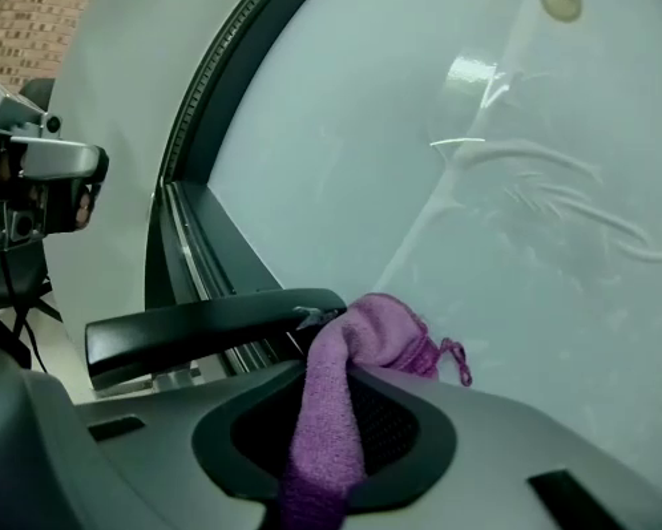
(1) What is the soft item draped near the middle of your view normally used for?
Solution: It looks like a cloth, which is normally used for wiping and cleaning surfaces.
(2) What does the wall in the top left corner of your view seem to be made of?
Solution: Brick
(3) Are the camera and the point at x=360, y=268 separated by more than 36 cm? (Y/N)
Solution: N.
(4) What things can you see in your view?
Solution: A purple cloth, a black gripper, a glossy pale surface, a brick wall and some machinery
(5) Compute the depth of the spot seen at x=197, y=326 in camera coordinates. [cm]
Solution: I'd estimate 6.3 cm.
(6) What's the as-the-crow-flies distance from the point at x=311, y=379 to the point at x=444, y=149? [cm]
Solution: Somewhere around 16.1 cm.
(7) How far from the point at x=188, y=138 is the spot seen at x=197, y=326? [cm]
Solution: About 39.2 cm, straight-line.
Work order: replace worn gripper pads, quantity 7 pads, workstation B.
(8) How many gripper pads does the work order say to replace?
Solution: The work order says to replace 7 pads.
